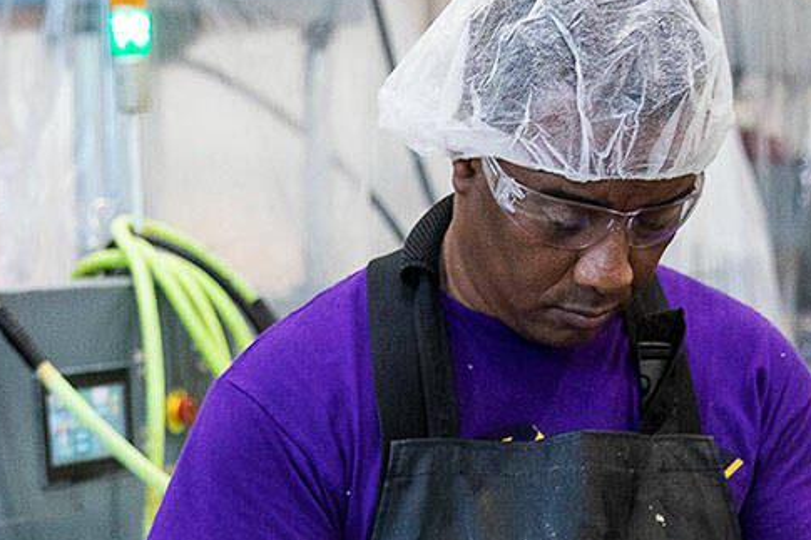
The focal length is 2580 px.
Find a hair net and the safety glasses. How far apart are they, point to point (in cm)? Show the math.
Hair net: at (572, 67), depth ≈ 215.6 cm
Safety glasses: at (586, 218), depth ≈ 214.7 cm
Offset across the image ≈ 12.7 cm
Depth offset = 215.6 - 214.7 = 0.9 cm
Straight-line distance = sqrt(offset across the image^2 + depth offset^2) = sqrt(12.7^2 + 0.9^2) = 12.7 cm
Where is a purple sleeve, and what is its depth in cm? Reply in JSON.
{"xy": [246, 529], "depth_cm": 218.6}
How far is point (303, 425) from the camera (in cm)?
220.5
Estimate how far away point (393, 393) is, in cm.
221.1
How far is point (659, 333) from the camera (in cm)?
228.2
